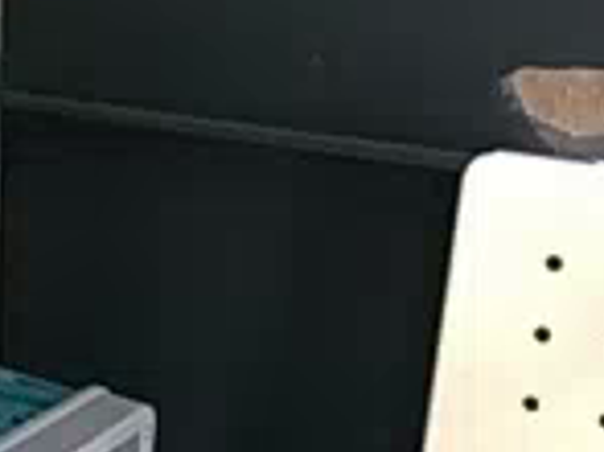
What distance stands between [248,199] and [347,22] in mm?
102

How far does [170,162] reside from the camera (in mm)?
462

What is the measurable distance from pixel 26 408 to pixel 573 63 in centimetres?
29.6

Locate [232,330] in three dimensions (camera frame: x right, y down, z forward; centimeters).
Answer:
(-3.8, 5.5, 47.5)

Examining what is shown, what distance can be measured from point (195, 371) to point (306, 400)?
0.06m

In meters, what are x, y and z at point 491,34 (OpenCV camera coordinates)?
(0.086, -0.089, 0.414)

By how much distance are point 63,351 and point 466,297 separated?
0.744ft

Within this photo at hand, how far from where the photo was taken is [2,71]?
1.532 ft

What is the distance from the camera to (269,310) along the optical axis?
468mm

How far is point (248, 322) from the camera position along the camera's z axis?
0.47 meters

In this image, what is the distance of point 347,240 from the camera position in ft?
1.48

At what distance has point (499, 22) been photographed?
412 mm

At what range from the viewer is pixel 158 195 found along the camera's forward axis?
1.535 ft

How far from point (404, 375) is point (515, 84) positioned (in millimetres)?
156

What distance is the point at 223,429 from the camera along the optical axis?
0.49 metres

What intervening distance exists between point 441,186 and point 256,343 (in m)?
0.13

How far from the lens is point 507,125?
1.383ft

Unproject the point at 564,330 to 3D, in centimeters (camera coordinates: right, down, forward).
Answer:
(12.2, 4.9, 42.6)
